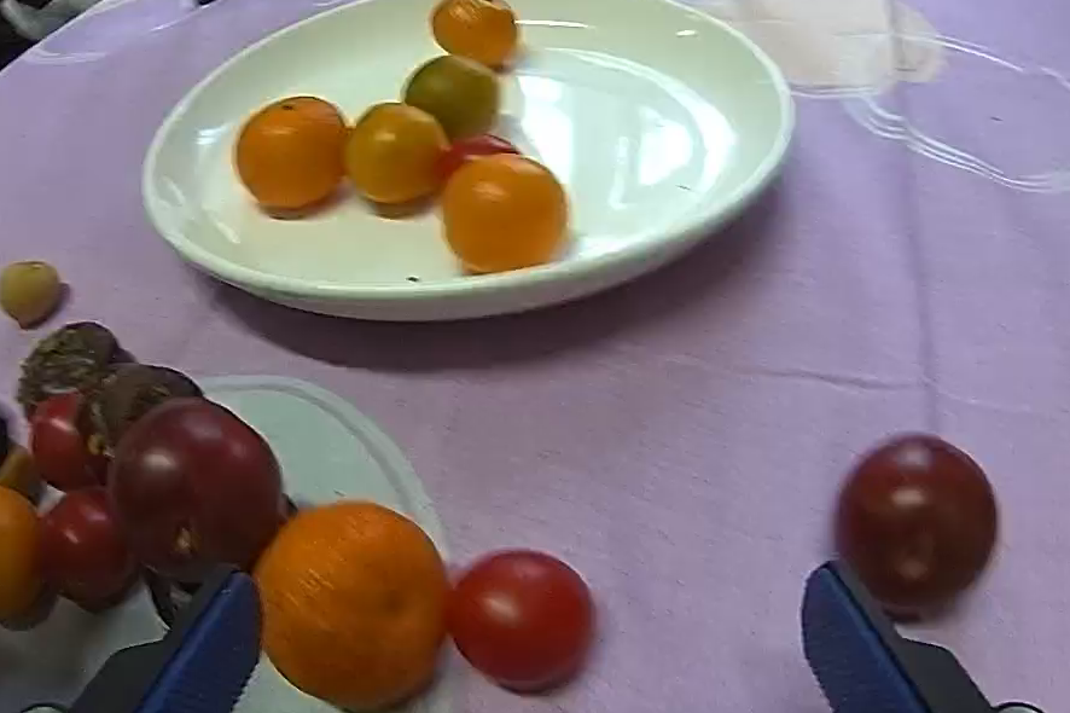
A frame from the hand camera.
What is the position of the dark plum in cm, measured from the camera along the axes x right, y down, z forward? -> (-6.7, 2.2, 13.5)
